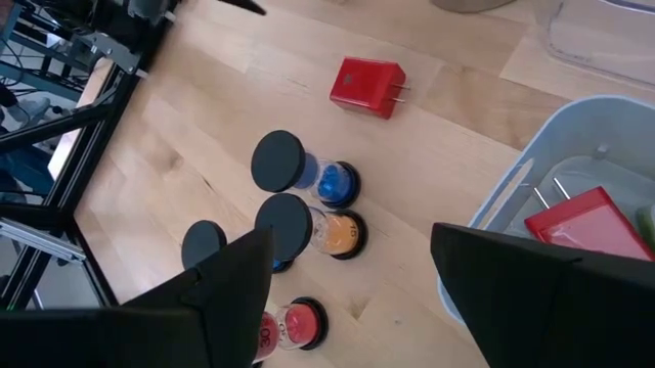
the red block at (369, 82) along-axis offset from the gripper tips - 21 centimetres.
up/down move to align with the red block at (369, 82) (tool frame) - Up: 4 centimetres.
the red block at (369, 82) L/R of the fingertips - Right.
